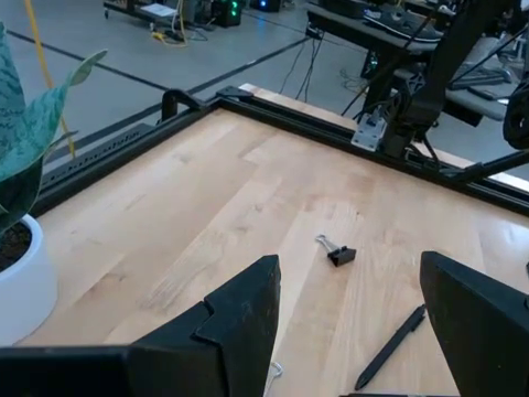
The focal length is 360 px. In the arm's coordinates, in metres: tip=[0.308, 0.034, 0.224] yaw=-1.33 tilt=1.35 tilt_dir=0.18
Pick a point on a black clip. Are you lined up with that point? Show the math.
Black clip: at (342, 254)
Going straight down, the gripper lands: below the picture
Error right in the picture: about 0.081 m
Error up in the picture: about 0.257 m
Picture right, in the arm's axes = (cos(yaw), sin(yaw)) = (cos(-1.33), sin(-1.33)) = (0.238, -0.971)
Picture up, in the arm's axes = (-sin(yaw), cos(yaw)) = (0.971, 0.238)
Move = error right * picture right + error up * picture up = 0.081 * (0.238, -0.971) + 0.257 * (0.971, 0.238) = (0.269, -0.017) m
New position = tip + move = (0.308, 0.034) + (0.269, -0.017) = (0.577, 0.017) m
Distance to move = sqrt(0.269^2 + (-0.017)^2) = 0.270 m
Lined up (within 0.02 m)? 0.270 >= 0.02, so no
